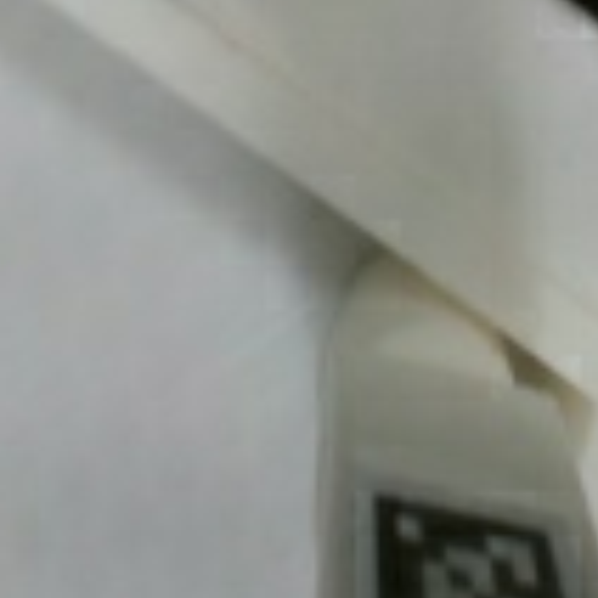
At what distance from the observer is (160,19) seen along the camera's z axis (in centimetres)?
12.0

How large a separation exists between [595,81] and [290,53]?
0.041m

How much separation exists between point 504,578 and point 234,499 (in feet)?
0.253

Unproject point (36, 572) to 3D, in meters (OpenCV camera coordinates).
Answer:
(-0.046, 0.027, 0.165)

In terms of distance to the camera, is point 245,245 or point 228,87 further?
point 245,245

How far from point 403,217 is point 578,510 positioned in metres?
0.034

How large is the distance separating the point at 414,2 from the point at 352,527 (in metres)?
0.043

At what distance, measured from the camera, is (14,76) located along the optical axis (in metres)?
0.150

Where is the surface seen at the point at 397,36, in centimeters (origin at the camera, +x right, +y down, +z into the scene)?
(1.3, -2.0, 11.8)

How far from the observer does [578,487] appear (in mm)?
104

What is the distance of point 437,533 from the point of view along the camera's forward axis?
0.095 meters

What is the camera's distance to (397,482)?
0.101 m

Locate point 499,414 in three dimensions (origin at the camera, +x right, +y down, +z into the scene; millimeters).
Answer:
(26, 9, 115)

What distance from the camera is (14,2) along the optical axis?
148 mm

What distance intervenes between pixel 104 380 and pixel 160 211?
20 mm

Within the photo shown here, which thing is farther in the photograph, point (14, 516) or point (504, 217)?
point (14, 516)

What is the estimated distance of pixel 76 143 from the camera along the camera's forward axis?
0.151 meters

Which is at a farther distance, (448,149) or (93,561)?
(93,561)

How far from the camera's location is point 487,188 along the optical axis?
0.395 feet

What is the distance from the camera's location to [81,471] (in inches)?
6.36

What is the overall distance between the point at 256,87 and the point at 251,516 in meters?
0.055
